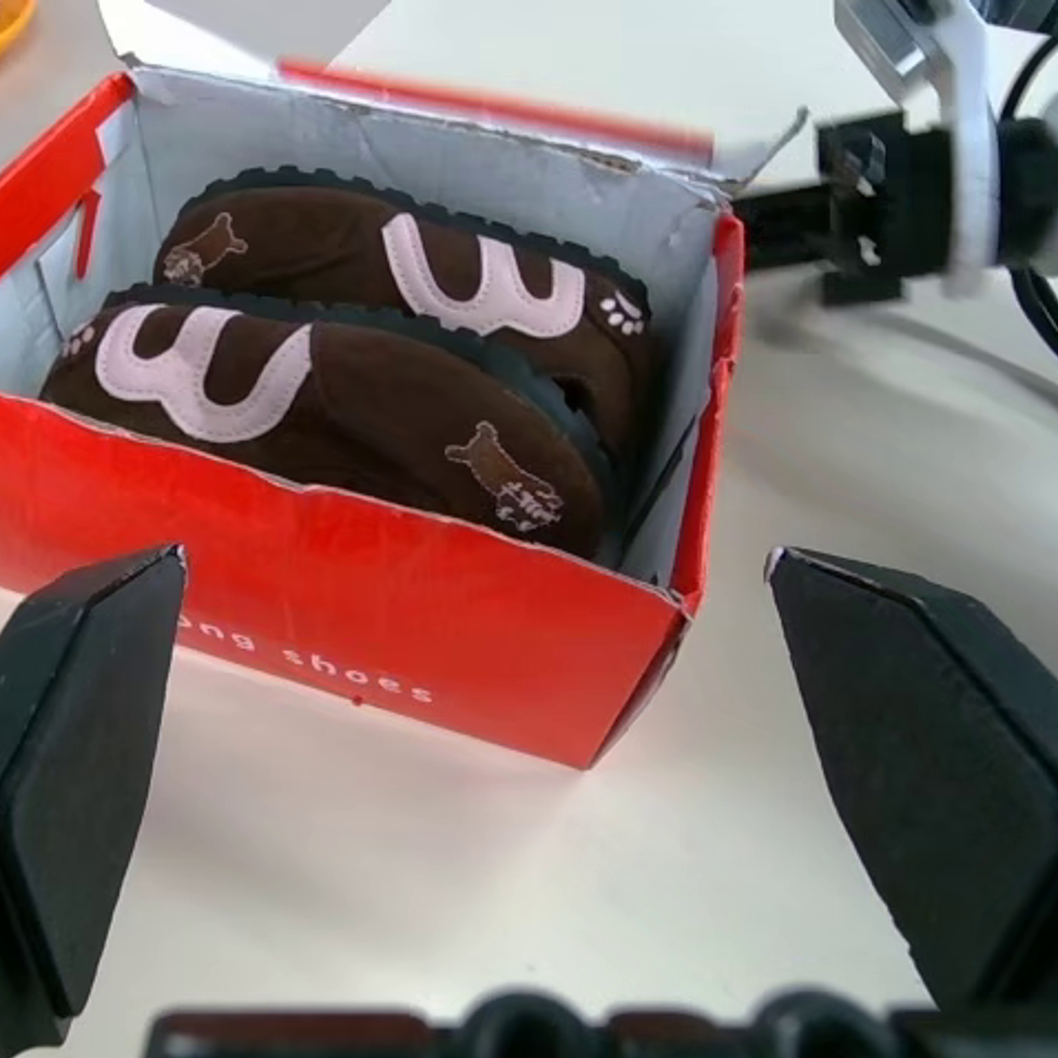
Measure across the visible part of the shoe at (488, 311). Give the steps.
Actual span: about 14.7 cm
Edges: (198, 199), (656, 376)
Apparent span = sqrt((656 - 198)^2 + (376 - 199)^2) = 491 px
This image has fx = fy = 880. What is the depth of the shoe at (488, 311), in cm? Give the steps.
Depth = focal length * actual span / apparent span = 880 * 14.7 / 491 = 26.3 cm
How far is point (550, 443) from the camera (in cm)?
20.1
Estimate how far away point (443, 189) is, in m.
0.268
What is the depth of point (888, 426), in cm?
31.1
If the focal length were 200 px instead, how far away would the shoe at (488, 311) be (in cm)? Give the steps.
Depth = focal length * actual span / apparent span = 200 * 14.7 / 491 = 6.0 cm
